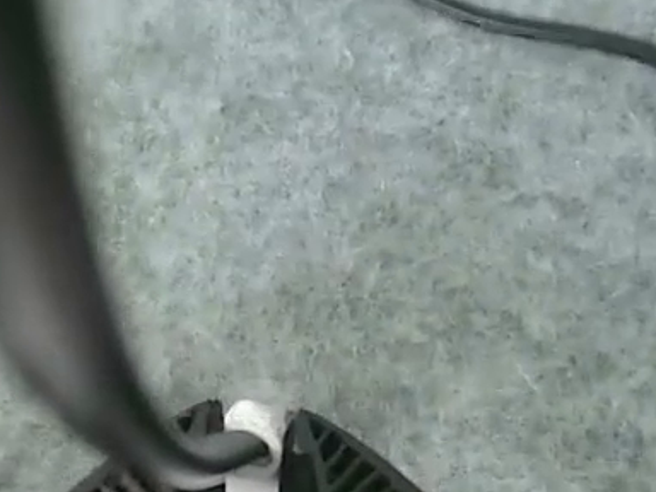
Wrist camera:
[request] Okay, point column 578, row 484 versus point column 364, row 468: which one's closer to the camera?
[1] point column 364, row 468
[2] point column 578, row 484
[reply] 1
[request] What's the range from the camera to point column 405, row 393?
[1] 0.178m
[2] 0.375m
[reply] 1
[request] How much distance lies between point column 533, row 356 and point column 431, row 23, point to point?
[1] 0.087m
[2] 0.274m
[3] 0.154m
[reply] 1
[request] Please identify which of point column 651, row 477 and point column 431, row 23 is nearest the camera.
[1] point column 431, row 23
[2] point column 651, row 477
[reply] 2
